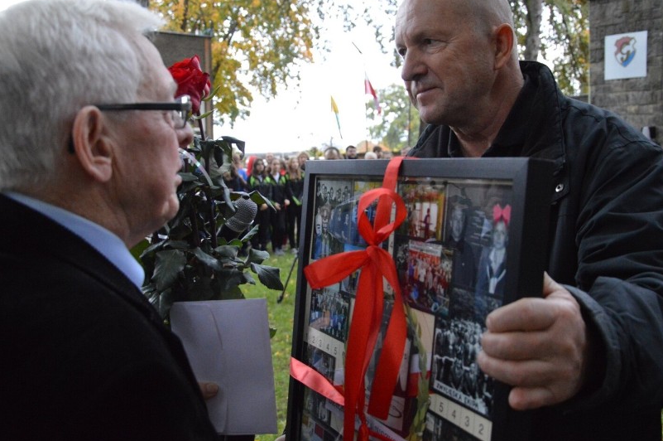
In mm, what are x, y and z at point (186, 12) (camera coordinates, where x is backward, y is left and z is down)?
(-18127, 4556, -6522)

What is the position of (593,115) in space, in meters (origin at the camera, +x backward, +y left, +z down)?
(-1.55, -0.70, -0.28)

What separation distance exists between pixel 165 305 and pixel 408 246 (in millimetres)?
941

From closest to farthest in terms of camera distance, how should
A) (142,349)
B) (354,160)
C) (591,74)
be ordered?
(142,349), (354,160), (591,74)

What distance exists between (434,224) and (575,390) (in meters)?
0.37

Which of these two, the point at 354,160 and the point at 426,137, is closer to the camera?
the point at 354,160

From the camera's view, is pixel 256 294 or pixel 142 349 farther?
pixel 256 294

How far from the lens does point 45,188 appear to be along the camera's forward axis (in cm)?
112

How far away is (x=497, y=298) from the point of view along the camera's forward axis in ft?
3.08

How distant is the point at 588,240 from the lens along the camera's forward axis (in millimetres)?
1302

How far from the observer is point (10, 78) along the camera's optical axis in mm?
1061

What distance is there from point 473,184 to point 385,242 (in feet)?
0.90

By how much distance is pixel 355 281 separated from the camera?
1.32 m

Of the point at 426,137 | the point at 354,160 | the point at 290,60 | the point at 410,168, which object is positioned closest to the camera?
the point at 410,168

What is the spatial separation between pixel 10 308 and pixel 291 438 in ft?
2.74

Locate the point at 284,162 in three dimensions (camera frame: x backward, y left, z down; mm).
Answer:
(-13435, 1098, -1358)

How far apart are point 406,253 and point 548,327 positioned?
33cm

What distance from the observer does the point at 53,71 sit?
41.8 inches

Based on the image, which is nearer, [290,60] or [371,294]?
[371,294]

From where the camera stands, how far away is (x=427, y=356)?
43.1 inches

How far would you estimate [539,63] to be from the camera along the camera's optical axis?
184cm

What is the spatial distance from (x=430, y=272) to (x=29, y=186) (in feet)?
2.60

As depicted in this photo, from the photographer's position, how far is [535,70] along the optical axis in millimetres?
1837
